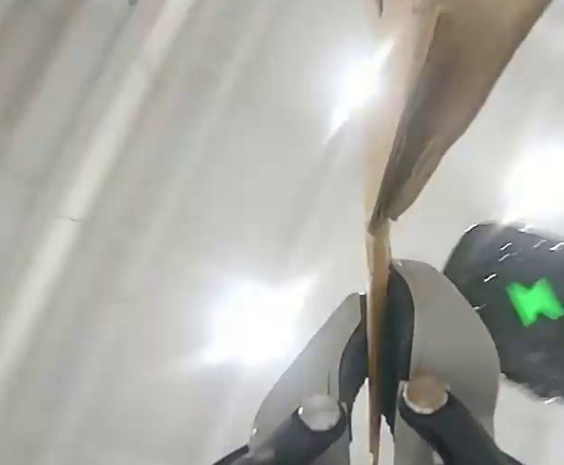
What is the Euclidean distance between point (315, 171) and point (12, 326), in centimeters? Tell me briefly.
Straight-line distance, point (315, 171) to point (12, 326): 294.0 cm.

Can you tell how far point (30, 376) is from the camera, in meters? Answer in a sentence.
The depth of point (30, 376) is 4.292 m.

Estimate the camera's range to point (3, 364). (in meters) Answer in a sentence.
Point (3, 364) sits 3.996 m from the camera.

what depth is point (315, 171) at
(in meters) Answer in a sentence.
In this image, the depth of point (315, 171) is roughly 4.019 m.

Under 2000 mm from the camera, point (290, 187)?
No

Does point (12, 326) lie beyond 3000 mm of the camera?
Yes

